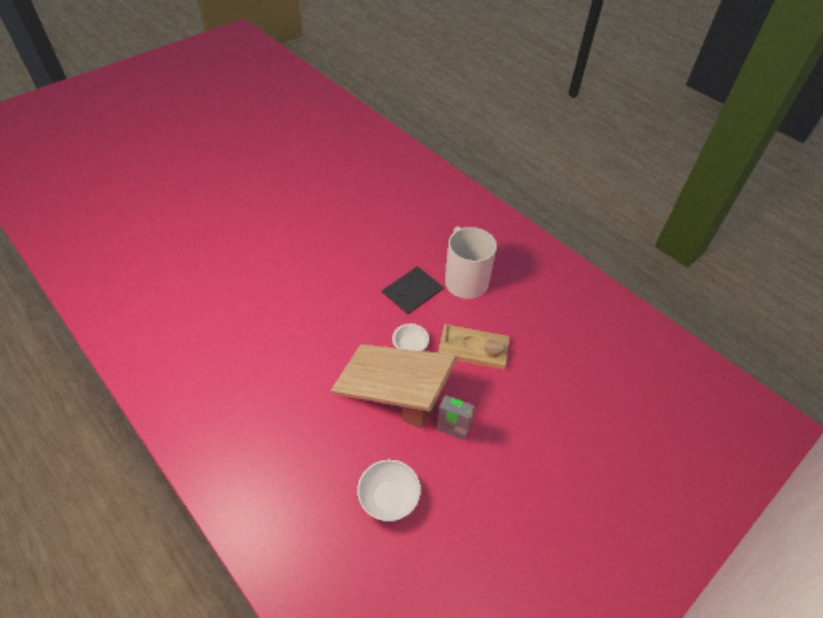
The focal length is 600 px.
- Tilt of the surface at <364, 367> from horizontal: 25 degrees
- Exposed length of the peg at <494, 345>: 1.6 centimetres
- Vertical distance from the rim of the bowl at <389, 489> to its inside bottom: 2.8 centimetres
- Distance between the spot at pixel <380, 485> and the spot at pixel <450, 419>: 15.8 centimetres
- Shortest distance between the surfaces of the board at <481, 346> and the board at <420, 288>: 7.2 centimetres
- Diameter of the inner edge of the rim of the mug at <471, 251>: 8.8 centimetres
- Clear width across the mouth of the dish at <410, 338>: 6.1 centimetres
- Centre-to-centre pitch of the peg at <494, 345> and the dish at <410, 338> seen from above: 15.8 centimetres
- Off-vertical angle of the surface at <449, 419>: 1 degree
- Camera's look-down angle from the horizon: 51 degrees
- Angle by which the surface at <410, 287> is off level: 1 degree
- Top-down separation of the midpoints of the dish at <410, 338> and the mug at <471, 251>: 20.4 centimetres
